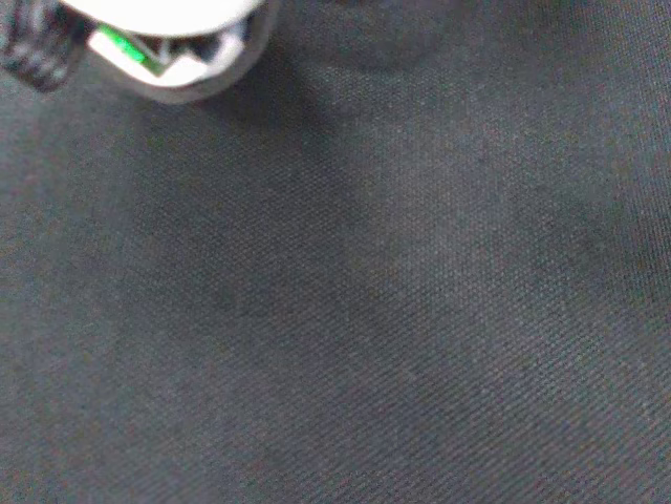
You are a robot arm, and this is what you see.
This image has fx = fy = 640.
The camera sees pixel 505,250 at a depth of eleven centimetres.
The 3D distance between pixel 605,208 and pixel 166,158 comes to eight centimetres.
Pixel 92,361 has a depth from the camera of ten centimetres.
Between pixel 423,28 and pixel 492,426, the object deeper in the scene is pixel 423,28.
